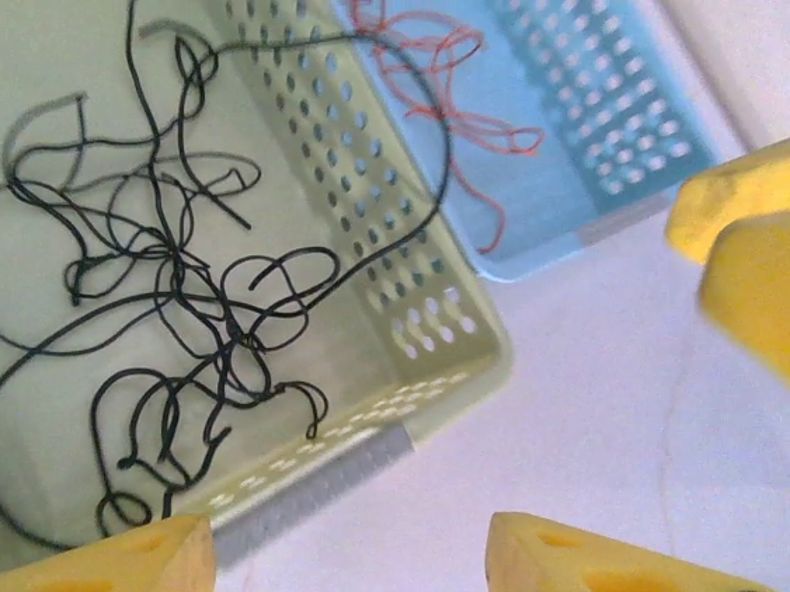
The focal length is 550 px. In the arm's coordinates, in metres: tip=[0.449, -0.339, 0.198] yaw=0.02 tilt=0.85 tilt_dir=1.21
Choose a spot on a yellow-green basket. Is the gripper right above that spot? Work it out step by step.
Yellow-green basket: at (455, 316)
Spot straight below the gripper: (241, 532)
Error right in the image ~ 0.094 m
Error up in the image ~ 0.089 m
Image right, in the arm's axes = (cos(yaw), sin(yaw)) = (cos(0.02), sin(0.02)) = (1.000, 0.020)
Image up, in the arm's axes = (-sin(yaw), cos(yaw)) = (-0.020, 1.000)
Move = error right * image right + error up * image up = 0.094 * (1.000, 0.020) + 0.089 * (-0.020, 1.000) = (0.092, 0.091) m
New position = tip + move = (0.449, -0.339) + (0.092, 0.091) = (0.541, -0.248) m
Distance to move = sqrt(0.092**2 + 0.091**2) = 0.129 m
Lined up (within 0.02 m)? 0.129 >= 0.02, so no
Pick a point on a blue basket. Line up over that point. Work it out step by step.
Blue basket: at (592, 126)
Spot straight below the gripper: (241, 532)
Error right in the image ~ 0.235 m
Error up in the image ~ 0.253 m
Image right, in the arm's axes = (cos(yaw), sin(yaw)) = (cos(0.02), sin(0.02)) = (1.000, 0.020)
Image up, in the arm's axes = (-sin(yaw), cos(yaw)) = (-0.020, 1.000)
Move = error right * image right + error up * image up = 0.235 * (1.000, 0.020) + 0.253 * (-0.020, 1.000) = (0.230, 0.258) m
New position = tip + move = (0.449, -0.339) + (0.230, 0.258) = (0.679, -0.081) m
Distance to move = sqrt(0.230**2 + 0.258**2) = 0.346 m
Lined up before moving (within 0.02 m)? 0.346 >= 0.02, so no
